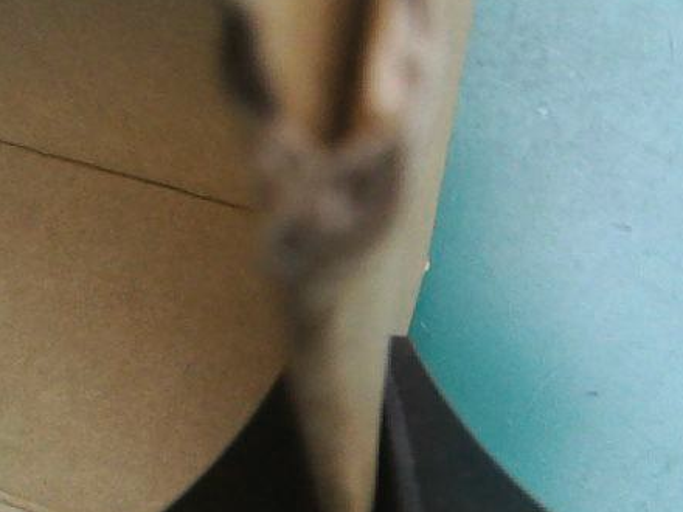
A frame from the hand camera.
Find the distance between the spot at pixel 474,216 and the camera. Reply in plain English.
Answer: The photo places the spot at pixel 474,216 at a depth of 25.9 centimetres.
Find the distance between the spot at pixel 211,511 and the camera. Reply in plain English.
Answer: The photo places the spot at pixel 211,511 at a depth of 7.5 centimetres.
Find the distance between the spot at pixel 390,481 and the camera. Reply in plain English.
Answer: The photo places the spot at pixel 390,481 at a depth of 8.5 centimetres.
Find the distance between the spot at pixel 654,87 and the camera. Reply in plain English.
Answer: The photo places the spot at pixel 654,87 at a depth of 25.1 centimetres.
